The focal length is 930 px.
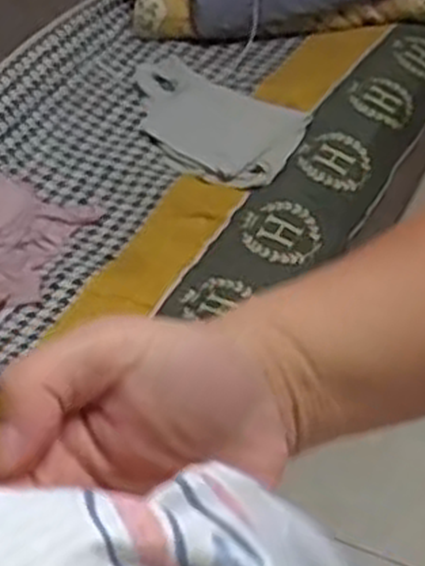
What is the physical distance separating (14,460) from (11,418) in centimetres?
1.1

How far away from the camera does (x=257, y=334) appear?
0.30 m

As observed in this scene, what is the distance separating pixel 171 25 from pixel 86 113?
0.33 meters

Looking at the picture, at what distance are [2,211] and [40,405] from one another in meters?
1.55

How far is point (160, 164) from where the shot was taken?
1.84 meters

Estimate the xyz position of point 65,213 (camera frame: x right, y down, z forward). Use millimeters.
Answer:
(-273, -128, 1755)

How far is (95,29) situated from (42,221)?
57.2cm

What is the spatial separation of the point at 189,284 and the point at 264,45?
0.87 meters

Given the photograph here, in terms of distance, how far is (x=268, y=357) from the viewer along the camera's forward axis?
0.30 meters

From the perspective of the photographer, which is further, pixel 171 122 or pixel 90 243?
pixel 171 122

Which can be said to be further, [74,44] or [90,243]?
[74,44]

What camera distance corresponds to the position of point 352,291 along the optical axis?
1.056ft

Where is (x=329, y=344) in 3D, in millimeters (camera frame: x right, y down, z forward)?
(39, 20, 309)

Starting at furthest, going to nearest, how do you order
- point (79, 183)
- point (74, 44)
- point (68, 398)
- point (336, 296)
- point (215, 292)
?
1. point (74, 44)
2. point (79, 183)
3. point (215, 292)
4. point (336, 296)
5. point (68, 398)

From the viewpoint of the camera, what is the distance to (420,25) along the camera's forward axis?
2163 mm

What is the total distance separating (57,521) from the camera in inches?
8.89

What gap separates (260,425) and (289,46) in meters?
2.01

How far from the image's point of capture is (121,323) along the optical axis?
26.8 centimetres

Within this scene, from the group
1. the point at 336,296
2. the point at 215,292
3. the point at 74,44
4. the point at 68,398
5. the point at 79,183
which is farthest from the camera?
the point at 74,44

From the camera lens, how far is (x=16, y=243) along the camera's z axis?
1.67 meters

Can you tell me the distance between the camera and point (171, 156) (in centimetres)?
185.7

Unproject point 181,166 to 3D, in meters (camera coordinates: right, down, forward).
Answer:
(-0.060, -0.227, 1.830)
